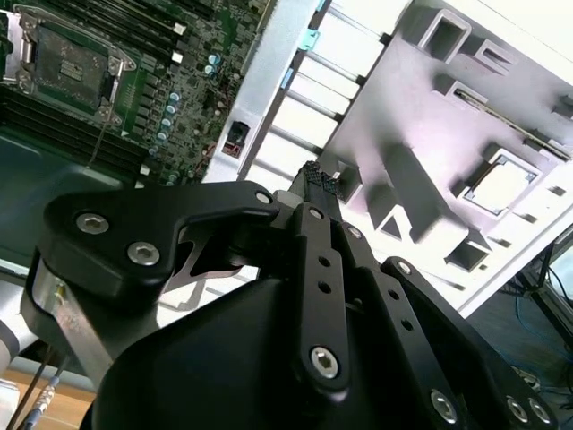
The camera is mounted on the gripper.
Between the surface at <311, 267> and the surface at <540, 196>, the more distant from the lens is the surface at <540, 196>.
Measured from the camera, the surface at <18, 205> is 28 centimetres away.
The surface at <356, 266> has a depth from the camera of 11 centimetres.
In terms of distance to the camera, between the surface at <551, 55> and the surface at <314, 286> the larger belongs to the surface at <551, 55>.
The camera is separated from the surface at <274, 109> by 33 centimetres.
